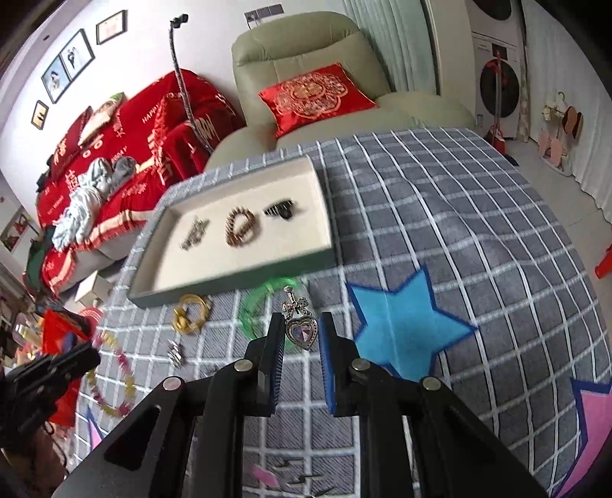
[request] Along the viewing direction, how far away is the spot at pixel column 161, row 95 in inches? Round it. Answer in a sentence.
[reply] In this image, the depth of the spot at pixel column 161, row 95 is roughly 41 inches.
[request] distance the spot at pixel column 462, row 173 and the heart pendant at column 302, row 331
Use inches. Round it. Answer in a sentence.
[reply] The real-world distance between the spot at pixel column 462, row 173 and the heart pendant at column 302, row 331 is approximately 13 inches.
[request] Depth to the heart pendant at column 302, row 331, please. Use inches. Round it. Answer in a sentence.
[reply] The estimated depth of the heart pendant at column 302, row 331 from the camera is 5 inches.
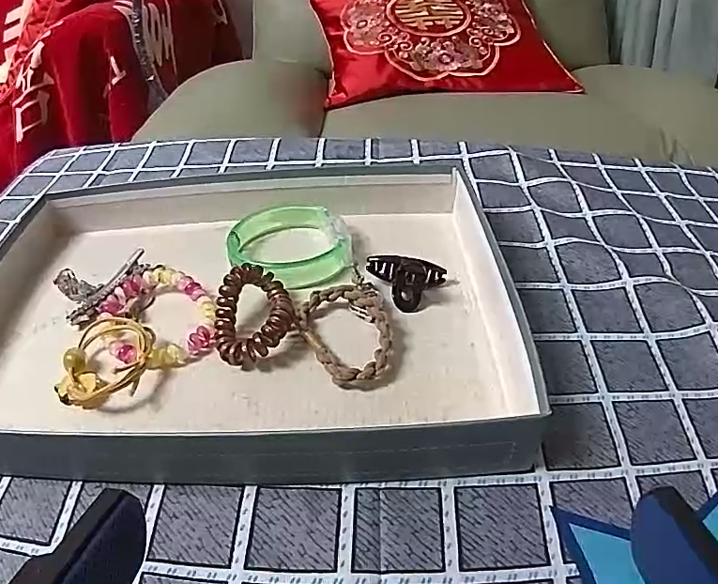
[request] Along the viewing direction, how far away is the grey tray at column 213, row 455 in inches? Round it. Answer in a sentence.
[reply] In this image, the depth of the grey tray at column 213, row 455 is roughly 8 inches.
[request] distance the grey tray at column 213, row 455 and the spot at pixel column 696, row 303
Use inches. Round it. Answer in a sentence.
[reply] The real-world distance between the grey tray at column 213, row 455 and the spot at pixel column 696, row 303 is approximately 11 inches.
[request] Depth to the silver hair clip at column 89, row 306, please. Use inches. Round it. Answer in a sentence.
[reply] The estimated depth of the silver hair clip at column 89, row 306 from the camera is 12 inches.
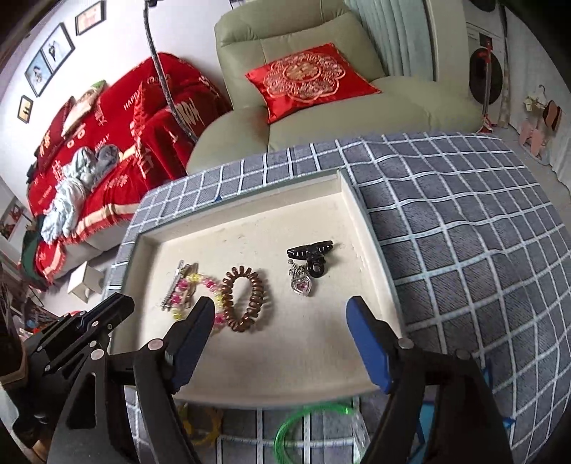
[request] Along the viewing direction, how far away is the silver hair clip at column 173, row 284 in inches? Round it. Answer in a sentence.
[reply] In this image, the depth of the silver hair clip at column 173, row 284 is roughly 9 inches.
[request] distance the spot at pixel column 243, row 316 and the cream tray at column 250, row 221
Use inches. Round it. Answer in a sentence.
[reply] The real-world distance between the spot at pixel column 243, row 316 and the cream tray at column 250, row 221 is approximately 5 inches.
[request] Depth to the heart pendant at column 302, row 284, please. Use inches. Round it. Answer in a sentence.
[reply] The estimated depth of the heart pendant at column 302, row 284 from the camera is 8 inches.
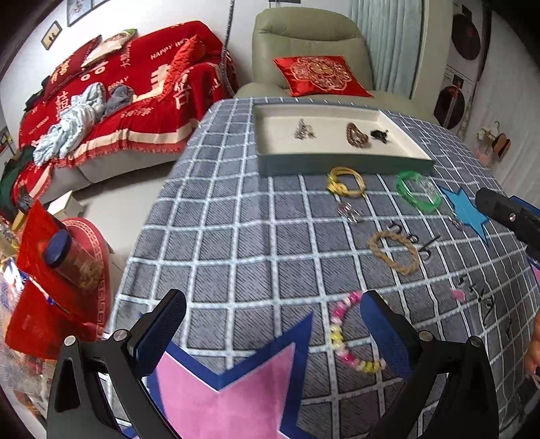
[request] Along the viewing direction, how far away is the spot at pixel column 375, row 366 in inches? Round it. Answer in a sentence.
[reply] In this image, the depth of the spot at pixel column 375, row 366 is roughly 5 inches.
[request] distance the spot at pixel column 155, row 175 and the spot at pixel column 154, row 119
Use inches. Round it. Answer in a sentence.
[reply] The real-world distance between the spot at pixel column 155, row 175 and the spot at pixel column 154, row 119 is approximately 18 inches.
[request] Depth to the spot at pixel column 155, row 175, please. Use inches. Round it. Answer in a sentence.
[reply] The estimated depth of the spot at pixel column 155, row 175 from the camera is 46 inches.
